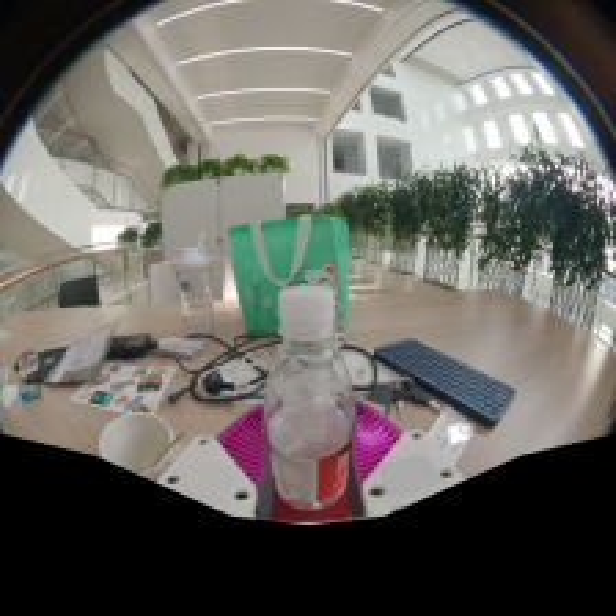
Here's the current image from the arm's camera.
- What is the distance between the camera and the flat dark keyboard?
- I'd say 0.32 metres.
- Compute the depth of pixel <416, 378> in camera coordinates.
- 0.34 metres.
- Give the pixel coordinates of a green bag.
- <287, 259>
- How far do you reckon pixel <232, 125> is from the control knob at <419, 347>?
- I don't see any control knob in this image.
